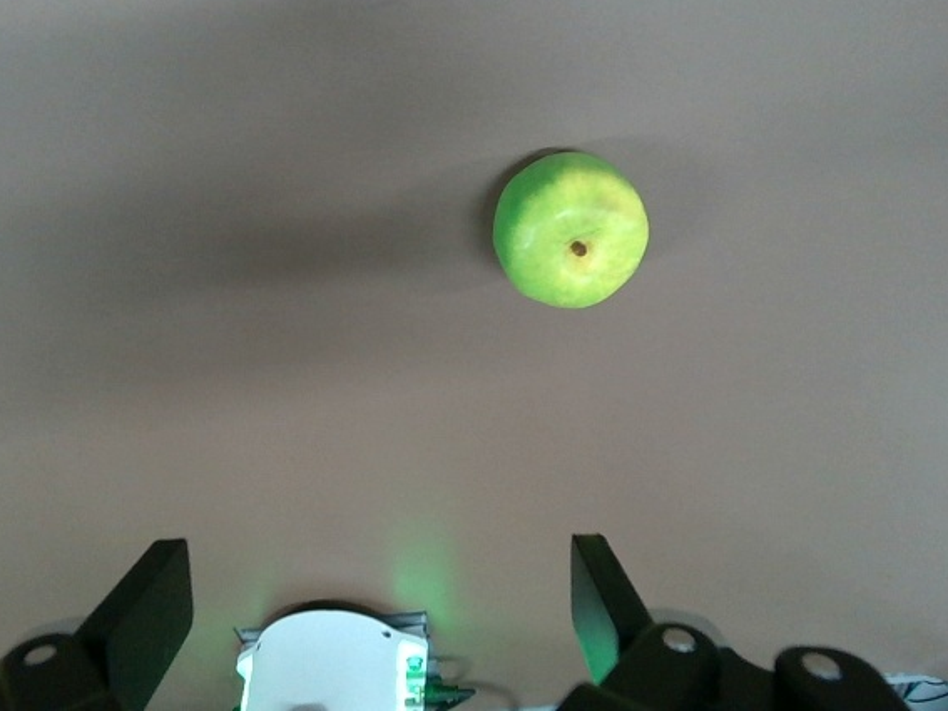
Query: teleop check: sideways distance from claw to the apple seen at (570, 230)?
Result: right 8.6 cm
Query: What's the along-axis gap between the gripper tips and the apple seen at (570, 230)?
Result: 16.7 cm
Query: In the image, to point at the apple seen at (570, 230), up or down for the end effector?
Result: up
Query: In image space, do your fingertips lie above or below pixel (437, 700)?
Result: above
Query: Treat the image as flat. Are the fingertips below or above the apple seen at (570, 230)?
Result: below
